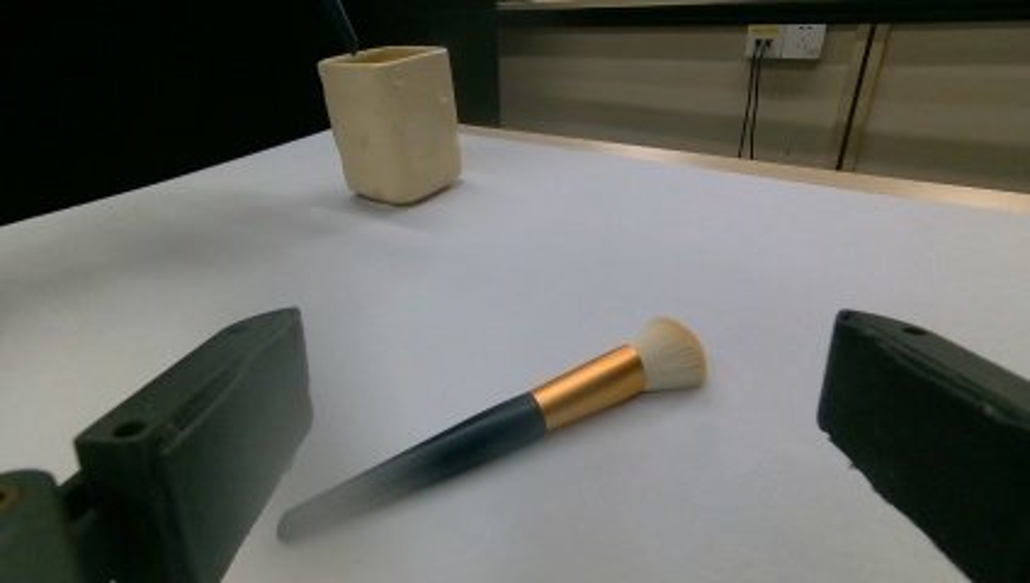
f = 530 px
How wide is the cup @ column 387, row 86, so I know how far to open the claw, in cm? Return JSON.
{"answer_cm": 9.5}
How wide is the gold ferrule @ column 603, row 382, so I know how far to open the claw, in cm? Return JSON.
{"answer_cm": 1.9}
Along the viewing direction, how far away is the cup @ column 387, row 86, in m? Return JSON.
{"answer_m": 0.372}
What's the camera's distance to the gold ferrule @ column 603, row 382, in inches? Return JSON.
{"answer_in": 8.1}
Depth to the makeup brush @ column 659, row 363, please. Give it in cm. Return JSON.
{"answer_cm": 21.2}
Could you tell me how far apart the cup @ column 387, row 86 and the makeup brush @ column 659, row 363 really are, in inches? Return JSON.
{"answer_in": 11.0}
